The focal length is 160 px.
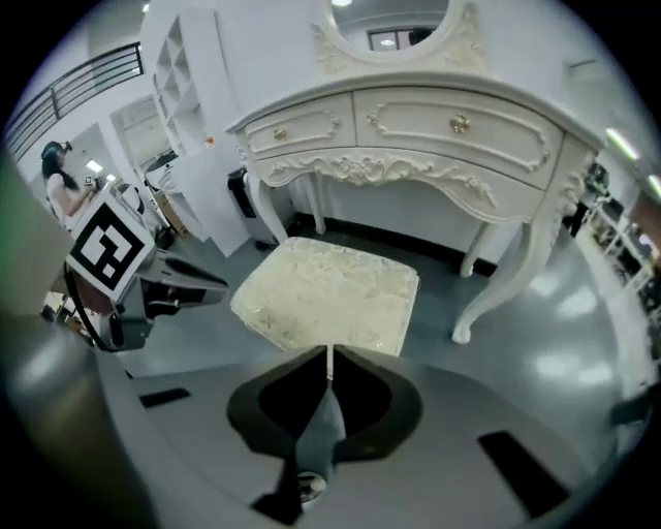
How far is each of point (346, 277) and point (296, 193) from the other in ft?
3.142

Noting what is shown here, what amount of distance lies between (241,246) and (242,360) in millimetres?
880

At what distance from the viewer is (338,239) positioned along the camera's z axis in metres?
1.031

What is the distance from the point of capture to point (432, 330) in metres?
0.585

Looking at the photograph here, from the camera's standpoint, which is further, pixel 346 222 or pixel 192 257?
pixel 192 257

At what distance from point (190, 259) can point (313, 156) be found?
5.410 feet

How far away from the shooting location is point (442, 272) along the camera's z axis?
73.4cm

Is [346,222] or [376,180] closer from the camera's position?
[376,180]

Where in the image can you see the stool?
(331, 294)

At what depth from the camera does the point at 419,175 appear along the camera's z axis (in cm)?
26.1

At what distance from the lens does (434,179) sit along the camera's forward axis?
0.809 feet

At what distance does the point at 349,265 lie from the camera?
313 mm

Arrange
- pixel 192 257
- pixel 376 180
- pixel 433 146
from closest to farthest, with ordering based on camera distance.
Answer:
pixel 433 146 < pixel 376 180 < pixel 192 257

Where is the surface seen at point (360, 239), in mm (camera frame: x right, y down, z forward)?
(183, -192, 995)

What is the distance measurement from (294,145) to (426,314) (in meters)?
0.805

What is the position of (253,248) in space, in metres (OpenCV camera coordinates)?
(-0.607, -0.154, 1.109)

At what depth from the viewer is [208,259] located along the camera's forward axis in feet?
3.804

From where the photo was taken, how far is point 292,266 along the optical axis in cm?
33.2
